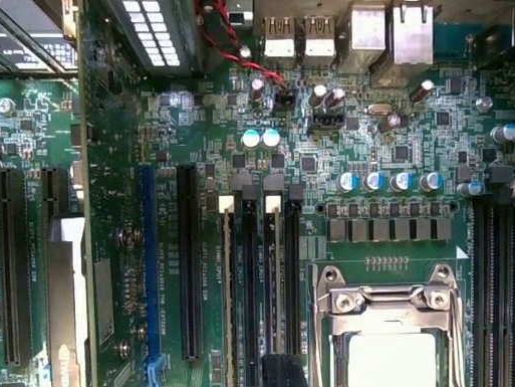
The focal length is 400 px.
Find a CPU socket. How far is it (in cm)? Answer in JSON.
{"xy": [394, 347], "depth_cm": 18.8}
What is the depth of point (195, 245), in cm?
18.7
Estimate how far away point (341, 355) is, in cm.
18.8
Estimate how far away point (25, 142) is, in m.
0.184
